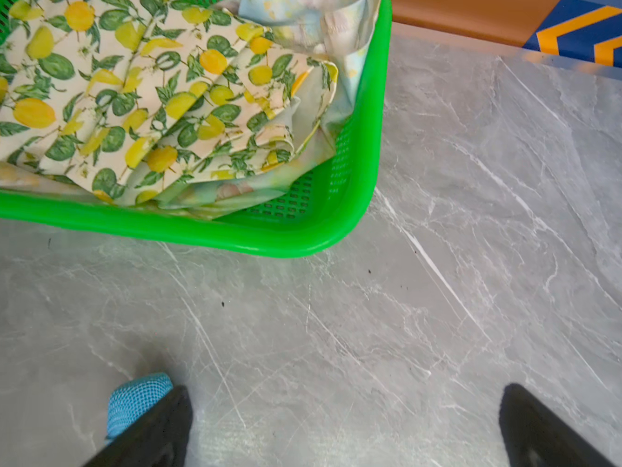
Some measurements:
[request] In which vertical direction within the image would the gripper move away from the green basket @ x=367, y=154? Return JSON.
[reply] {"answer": "down"}
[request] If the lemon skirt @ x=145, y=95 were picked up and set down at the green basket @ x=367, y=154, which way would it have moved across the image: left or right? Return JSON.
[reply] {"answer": "right"}
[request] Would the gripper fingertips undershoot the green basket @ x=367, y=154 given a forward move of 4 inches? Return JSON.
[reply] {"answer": true}
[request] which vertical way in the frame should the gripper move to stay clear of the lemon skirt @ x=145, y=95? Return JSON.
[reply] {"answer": "down"}
